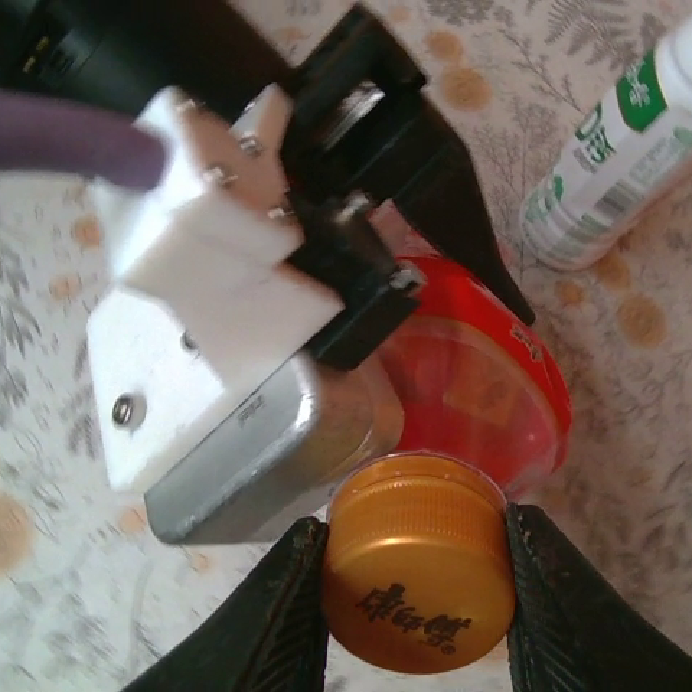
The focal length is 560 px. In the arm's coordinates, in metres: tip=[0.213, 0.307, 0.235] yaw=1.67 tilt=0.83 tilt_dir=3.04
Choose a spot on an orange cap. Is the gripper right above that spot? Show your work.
Orange cap: pixel (414, 578)
Going straight down, the gripper lands at: (413, 539)
Gap right in the image ~ -0.003 m
Gap up in the image ~ -0.006 m
Image right, in the arm's axes = (cos(yaw), sin(yaw)) = (cos(1.67), sin(1.67)) = (-0.099, 0.995)
Image up, in the arm's axes = (-sin(yaw), cos(yaw)) = (-0.995, -0.099)
Move = gap right * image right + gap up * image up = -0.003 * (-0.099, 0.995) + (-0.006) * (-0.995, -0.099) = (0.006, -0.002) m
New position = tip + move = (0.213, 0.307) + (0.006, -0.002) = (0.219, 0.305) m
Length of the move = sqrt(0.006**2 + (-0.002)**2) = 0.006 m
Lined up (within 0.02 m)? 0.006 < 0.02, so yes
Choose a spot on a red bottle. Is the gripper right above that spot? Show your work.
Red bottle: pixel (479, 389)
Going straight down, the gripper lands at: (413, 539)
Gap right in the image ~ 0.016 m
Gap up in the image ~ 0.030 m
Image right, in the arm's axes = (cos(yaw), sin(yaw)) = (cos(1.67), sin(1.67)) = (-0.099, 0.995)
Image up, in the arm's axes = (-sin(yaw), cos(yaw)) = (-0.995, -0.099)
Move = gap right * image right + gap up * image up = 0.016 * (-0.099, 0.995) + 0.030 * (-0.995, -0.099) = (-0.031, 0.013) m
New position = tip + move = (0.213, 0.307) + (-0.031, 0.013) = (0.182, 0.320) m
Length of the move = sqrt((-0.031)**2 + 0.013**2) = 0.034 m
Lined up (within 0.02 m)? 0.034 >= 0.02, so no
